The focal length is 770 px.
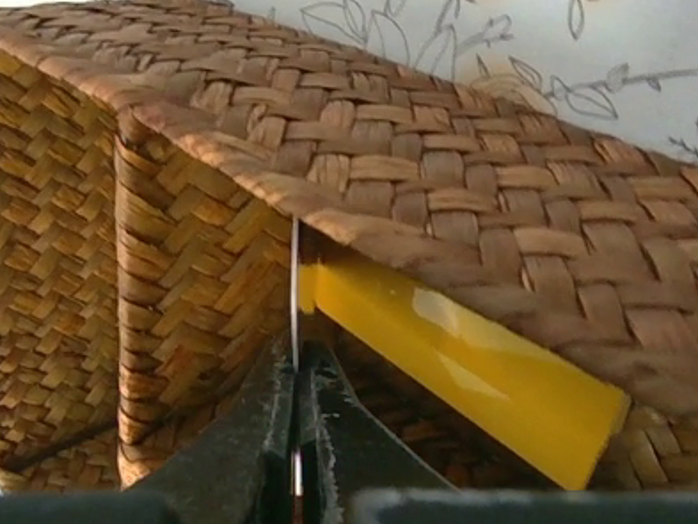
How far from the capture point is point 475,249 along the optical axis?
0.374 feet

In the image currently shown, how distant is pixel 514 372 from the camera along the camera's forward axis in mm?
166

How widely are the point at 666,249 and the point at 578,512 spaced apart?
3.78 inches

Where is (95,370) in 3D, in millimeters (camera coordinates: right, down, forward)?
(-106, 45, 314)

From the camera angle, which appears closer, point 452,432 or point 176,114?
point 176,114

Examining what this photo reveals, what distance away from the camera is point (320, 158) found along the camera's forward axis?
0.14 m

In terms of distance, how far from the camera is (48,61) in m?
0.17

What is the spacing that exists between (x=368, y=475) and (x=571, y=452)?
0.09 m

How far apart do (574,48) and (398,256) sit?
3.19 inches

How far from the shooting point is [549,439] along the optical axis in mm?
163

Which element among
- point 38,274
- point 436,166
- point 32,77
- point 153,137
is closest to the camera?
point 436,166

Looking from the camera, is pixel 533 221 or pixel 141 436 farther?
pixel 141 436

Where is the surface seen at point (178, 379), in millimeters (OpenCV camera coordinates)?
(-45, 31, 199)

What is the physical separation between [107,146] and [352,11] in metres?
0.11

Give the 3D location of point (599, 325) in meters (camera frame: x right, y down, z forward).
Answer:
(0.032, 0.008, 0.100)

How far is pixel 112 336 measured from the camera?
0.31 meters

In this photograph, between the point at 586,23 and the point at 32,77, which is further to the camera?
the point at 32,77

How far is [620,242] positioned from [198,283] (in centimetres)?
10.4

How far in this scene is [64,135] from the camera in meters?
0.26

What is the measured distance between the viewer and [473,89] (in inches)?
7.09

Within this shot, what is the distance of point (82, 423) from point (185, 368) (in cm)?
14.5

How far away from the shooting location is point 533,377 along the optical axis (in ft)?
0.54

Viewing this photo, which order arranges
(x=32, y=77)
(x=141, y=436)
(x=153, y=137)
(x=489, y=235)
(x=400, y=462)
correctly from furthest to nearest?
(x=32, y=77)
(x=141, y=436)
(x=153, y=137)
(x=489, y=235)
(x=400, y=462)
